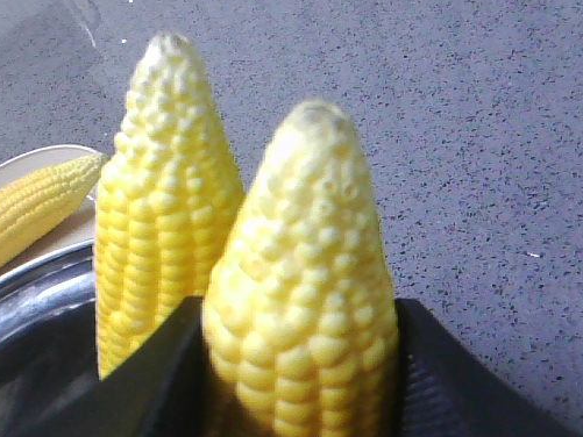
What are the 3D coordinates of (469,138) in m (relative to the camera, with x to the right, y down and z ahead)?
(0.113, -0.051, 0.363)

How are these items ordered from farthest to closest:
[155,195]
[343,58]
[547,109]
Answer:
[343,58]
[547,109]
[155,195]

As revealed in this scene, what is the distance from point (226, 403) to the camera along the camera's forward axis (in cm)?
10.3

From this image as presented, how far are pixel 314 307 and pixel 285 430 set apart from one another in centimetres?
2.3

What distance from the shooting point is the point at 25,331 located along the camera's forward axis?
0.724 ft

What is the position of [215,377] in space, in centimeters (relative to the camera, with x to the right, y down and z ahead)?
(-1.3, 2.8, 10.3)

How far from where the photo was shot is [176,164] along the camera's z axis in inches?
5.22

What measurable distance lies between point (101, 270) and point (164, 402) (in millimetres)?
74

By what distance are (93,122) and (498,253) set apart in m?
0.38

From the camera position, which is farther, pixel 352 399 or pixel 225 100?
pixel 225 100

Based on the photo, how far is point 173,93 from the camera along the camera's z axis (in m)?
0.13

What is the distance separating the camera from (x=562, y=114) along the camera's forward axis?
1.144ft

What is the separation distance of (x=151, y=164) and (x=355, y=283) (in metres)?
0.06

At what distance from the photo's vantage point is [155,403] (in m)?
0.08

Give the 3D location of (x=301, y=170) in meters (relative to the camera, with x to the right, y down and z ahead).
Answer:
(0.002, -0.008, 0.089)

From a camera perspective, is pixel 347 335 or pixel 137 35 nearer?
pixel 347 335

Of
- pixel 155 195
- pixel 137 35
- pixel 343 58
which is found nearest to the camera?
pixel 155 195

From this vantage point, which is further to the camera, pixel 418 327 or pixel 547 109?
pixel 547 109

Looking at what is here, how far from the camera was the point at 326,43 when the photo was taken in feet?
1.57

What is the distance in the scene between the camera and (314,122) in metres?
0.09

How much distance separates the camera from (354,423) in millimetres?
102

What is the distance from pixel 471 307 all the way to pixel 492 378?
217 mm

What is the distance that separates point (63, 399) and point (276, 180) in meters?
0.18
